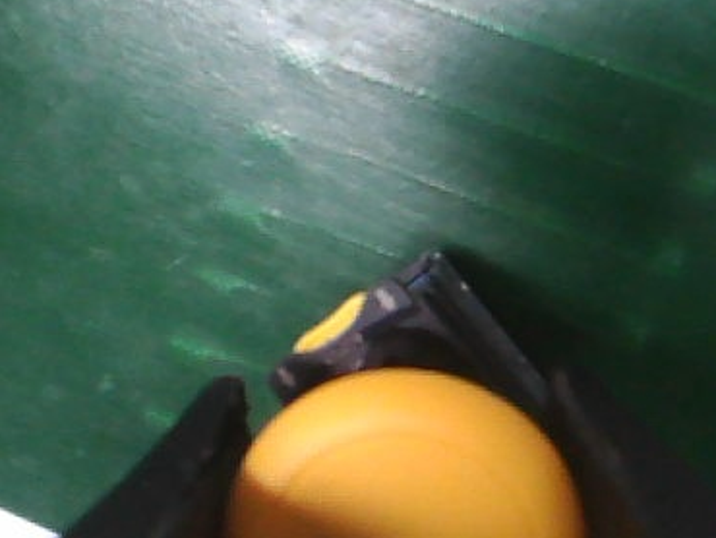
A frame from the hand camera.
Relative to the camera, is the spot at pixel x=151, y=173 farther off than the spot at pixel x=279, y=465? Yes.
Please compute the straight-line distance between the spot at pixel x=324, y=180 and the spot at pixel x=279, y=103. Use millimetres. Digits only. 16
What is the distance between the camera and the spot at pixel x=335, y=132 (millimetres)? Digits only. 167
